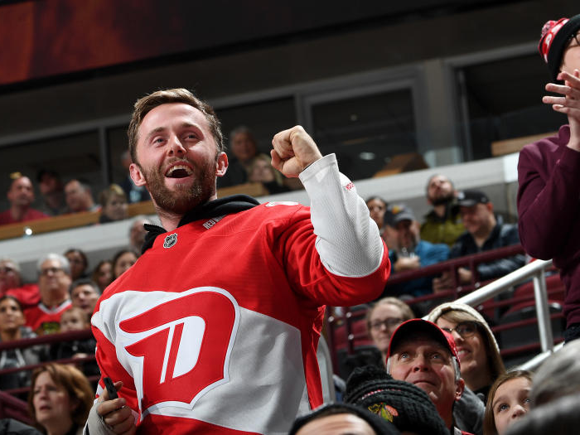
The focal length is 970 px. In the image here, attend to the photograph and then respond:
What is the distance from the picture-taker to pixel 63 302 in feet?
25.4

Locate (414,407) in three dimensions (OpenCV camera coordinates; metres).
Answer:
(0.31, 0.47, 2.42)

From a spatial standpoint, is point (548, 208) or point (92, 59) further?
point (92, 59)

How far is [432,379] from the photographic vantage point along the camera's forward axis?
10.5 feet

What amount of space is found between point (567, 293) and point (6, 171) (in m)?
12.2

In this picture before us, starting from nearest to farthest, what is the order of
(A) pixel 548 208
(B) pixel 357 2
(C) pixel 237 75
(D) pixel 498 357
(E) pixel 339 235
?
(E) pixel 339 235 < (A) pixel 548 208 < (D) pixel 498 357 < (B) pixel 357 2 < (C) pixel 237 75

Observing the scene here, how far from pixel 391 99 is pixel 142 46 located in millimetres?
3376

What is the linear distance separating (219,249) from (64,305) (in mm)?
5655

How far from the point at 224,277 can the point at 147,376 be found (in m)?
0.29

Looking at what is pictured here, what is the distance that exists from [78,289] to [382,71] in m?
6.69

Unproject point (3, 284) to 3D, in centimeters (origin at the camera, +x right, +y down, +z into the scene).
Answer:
(-254, 60, 876)

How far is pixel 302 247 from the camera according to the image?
2151mm

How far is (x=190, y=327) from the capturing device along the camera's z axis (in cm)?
217

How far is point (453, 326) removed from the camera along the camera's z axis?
12.8ft

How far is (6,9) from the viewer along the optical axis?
38.3ft

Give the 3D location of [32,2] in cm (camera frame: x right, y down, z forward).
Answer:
(-301, -251, 1153)

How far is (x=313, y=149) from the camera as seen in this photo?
81.3 inches

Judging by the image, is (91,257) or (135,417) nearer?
(135,417)

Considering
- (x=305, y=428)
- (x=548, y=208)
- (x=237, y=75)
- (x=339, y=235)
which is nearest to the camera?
(x=305, y=428)

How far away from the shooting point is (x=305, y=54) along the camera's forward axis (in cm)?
1281

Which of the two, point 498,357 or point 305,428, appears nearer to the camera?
point 305,428

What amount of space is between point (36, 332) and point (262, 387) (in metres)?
5.73

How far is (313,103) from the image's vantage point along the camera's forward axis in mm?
13162
